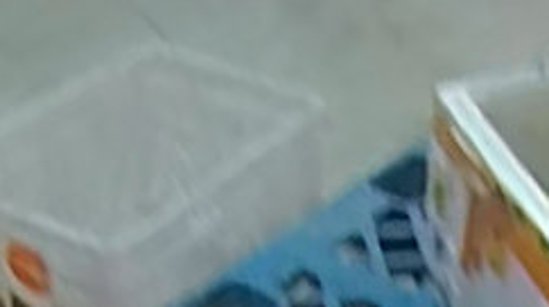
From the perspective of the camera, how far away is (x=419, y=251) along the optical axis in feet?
6.363

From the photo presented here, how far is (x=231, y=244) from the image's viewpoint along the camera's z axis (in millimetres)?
1966

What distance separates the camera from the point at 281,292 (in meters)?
1.874

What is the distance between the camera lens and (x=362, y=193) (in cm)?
206.3

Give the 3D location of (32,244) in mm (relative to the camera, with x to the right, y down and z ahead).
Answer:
(-314, 121, 1736)

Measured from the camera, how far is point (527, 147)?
71.00 inches

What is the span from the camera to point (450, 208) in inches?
70.88

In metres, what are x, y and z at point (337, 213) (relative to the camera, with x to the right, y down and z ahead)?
(0.100, 0.094, 2.041)

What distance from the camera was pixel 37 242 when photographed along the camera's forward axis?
1681 mm

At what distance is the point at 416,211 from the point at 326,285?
0.202 m

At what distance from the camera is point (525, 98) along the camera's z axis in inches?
69.06

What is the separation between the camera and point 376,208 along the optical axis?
2018 mm

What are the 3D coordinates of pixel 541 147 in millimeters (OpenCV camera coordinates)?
(376, -9, 1805)

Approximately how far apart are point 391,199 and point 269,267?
24.3cm
